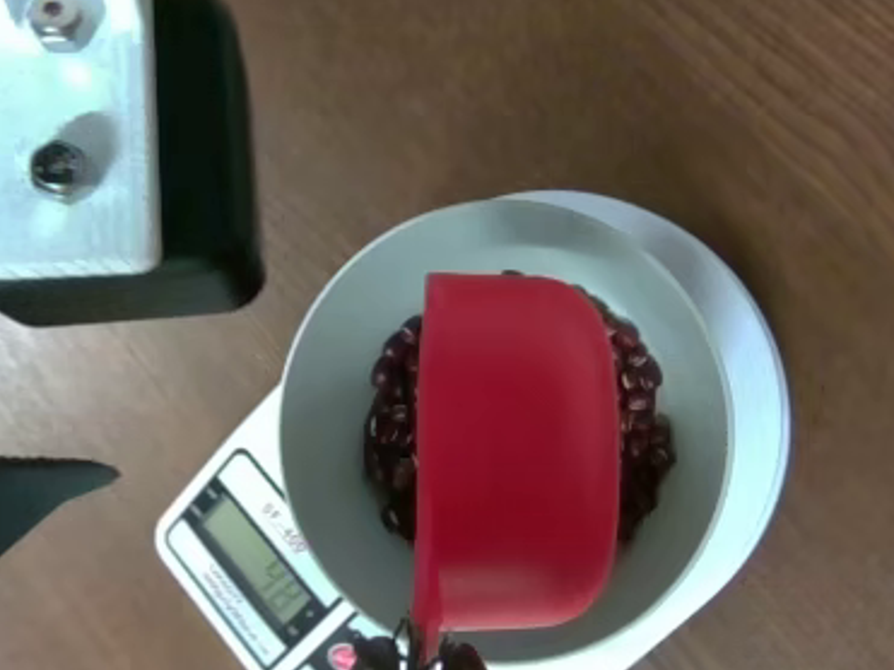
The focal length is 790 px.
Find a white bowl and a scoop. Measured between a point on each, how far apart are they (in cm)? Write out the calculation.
White bowl: pixel (500, 234), depth ≈ 21.7 cm
Scoop: pixel (516, 372), depth ≈ 9.7 cm
Difference in the image plane ≈ 4.2 cm
Depth difference = 21.7 − 9.7 = 12.0 cm
Distance = √(difference in the image plane² + depth difference²) = √(4.2² + 12.0²) = 12.7 cm
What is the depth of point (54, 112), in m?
0.095
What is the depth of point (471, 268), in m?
0.234
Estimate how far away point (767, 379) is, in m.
0.227
